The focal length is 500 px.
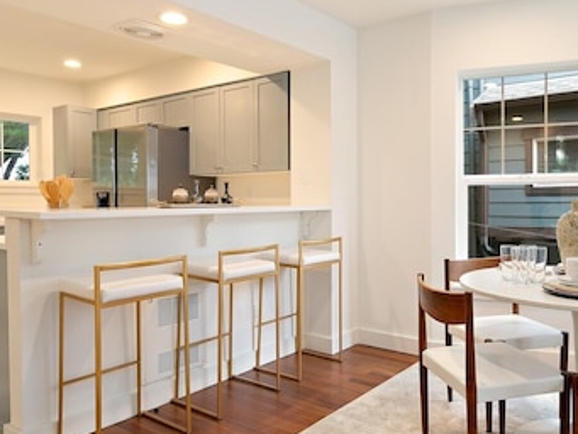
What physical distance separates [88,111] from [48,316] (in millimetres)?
4115

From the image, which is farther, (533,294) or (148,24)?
(148,24)

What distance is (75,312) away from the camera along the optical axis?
270 cm

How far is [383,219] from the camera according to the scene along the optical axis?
3927mm

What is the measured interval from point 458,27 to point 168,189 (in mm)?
3049

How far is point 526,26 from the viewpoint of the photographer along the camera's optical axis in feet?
10.7

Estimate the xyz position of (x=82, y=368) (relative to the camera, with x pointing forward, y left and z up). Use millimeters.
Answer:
(2725, 1028, -768)

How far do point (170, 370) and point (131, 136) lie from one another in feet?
8.99

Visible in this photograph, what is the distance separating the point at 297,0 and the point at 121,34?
119cm

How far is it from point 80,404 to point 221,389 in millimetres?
749

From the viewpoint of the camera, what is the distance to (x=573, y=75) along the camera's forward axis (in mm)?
3242

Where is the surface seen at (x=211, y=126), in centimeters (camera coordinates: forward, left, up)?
(487, 71, 87)

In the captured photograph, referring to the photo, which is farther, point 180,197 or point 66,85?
point 66,85

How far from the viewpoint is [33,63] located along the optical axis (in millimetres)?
5459

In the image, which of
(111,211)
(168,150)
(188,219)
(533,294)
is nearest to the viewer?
(533,294)

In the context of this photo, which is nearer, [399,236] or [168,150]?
[399,236]

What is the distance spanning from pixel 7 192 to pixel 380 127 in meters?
4.24

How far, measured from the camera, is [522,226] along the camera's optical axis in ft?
11.4

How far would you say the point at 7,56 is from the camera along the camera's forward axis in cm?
522

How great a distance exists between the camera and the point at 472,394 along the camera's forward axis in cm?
182

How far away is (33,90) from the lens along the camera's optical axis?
600cm

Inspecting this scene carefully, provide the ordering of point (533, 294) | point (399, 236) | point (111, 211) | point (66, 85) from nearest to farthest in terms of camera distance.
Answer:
point (533, 294), point (111, 211), point (399, 236), point (66, 85)

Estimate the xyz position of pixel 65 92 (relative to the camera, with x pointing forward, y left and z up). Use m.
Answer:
(6.25, 2.58, 1.48)
